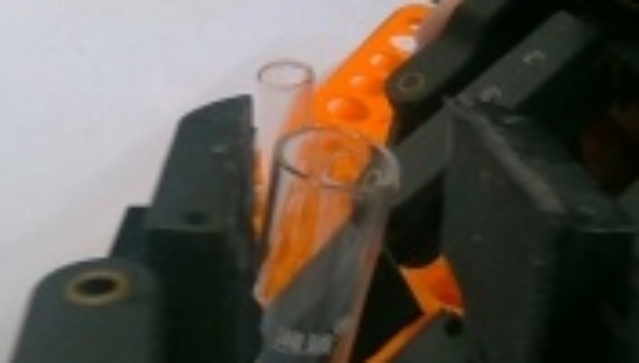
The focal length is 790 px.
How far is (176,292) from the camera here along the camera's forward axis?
78mm

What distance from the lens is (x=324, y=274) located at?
0.088 metres

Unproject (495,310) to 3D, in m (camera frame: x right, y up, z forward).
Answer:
(0.018, -0.013, 0.084)

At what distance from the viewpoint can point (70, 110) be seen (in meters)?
0.367

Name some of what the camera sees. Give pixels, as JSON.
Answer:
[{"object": "clear glass tube", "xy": [321, 263]}]

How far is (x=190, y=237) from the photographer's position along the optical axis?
0.077 metres

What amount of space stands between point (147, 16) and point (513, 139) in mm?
384

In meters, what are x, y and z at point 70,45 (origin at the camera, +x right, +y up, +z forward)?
(-0.132, 0.072, 0.408)

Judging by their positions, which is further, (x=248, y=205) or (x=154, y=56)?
(x=154, y=56)

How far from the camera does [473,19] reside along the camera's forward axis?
140 mm

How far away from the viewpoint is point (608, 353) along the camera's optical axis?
0.075 m

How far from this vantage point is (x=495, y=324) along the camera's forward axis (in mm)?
84

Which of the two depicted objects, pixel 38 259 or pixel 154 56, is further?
pixel 154 56

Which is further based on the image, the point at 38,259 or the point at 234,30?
the point at 234,30

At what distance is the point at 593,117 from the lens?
144mm

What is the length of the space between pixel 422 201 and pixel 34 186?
23.0cm

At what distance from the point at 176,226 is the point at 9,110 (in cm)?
31.4

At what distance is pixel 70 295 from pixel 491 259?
4.4 centimetres
